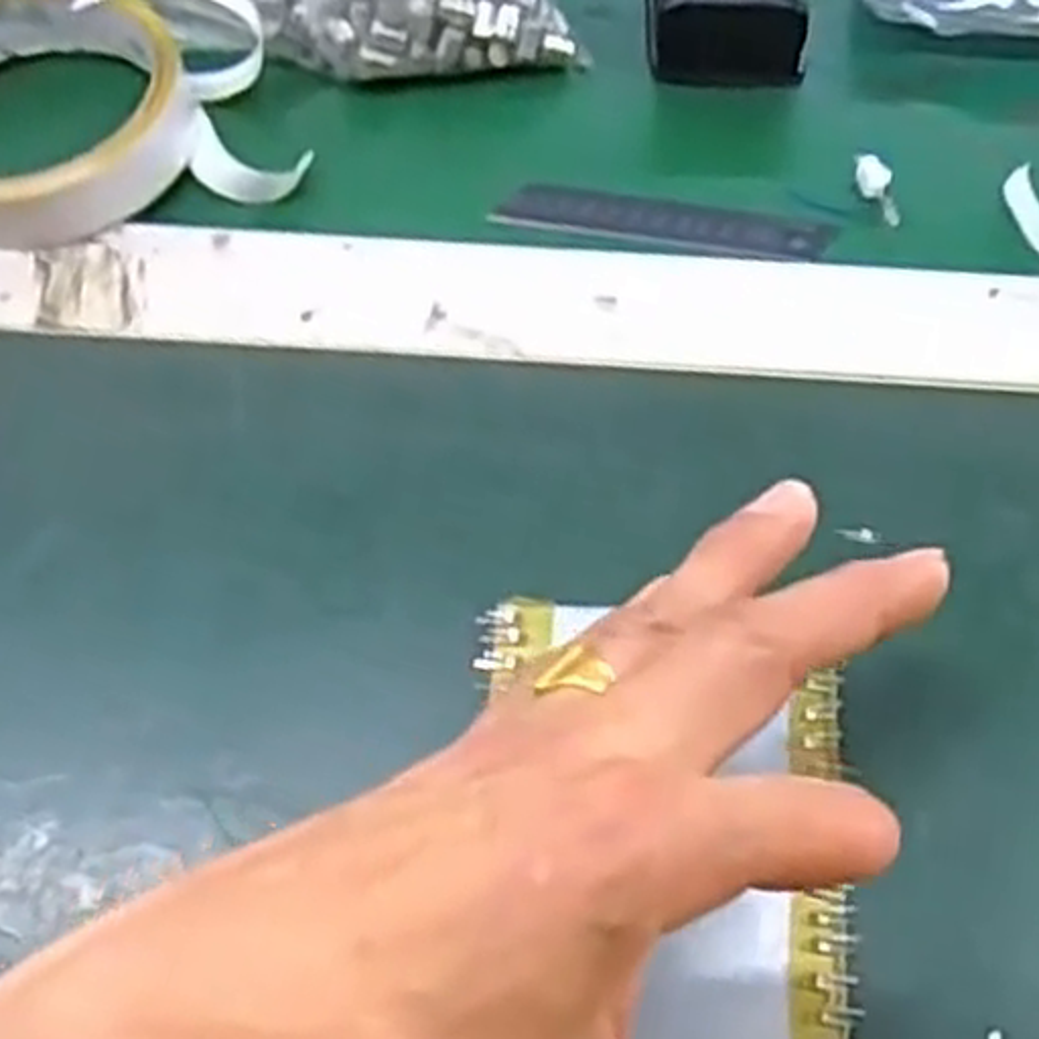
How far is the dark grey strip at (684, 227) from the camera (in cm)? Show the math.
Opposite edges: (503, 200), (826, 248)
True span ~ 9.8 cm
Apparent span = sqrt((826 - 503)**2 + (248 - 200)**2) = 327 px
Focal length ~ 1400 px
Distance from the camera = focal length * true span / apparent span = 1400 * 9.8 / 327 = 42.0 cm
